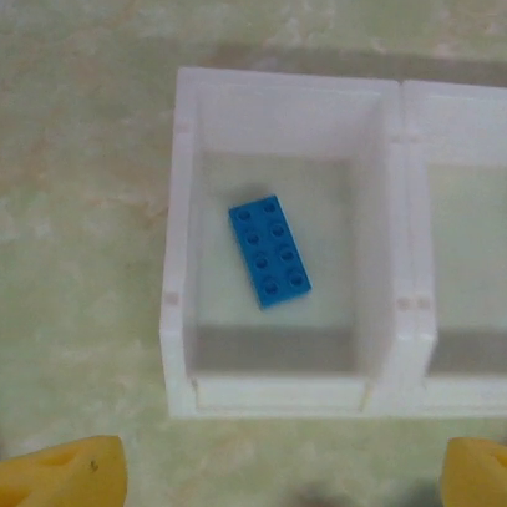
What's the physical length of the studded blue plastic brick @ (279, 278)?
roughly 6.4 centimetres
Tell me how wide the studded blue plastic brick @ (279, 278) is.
roughly 3.2 centimetres
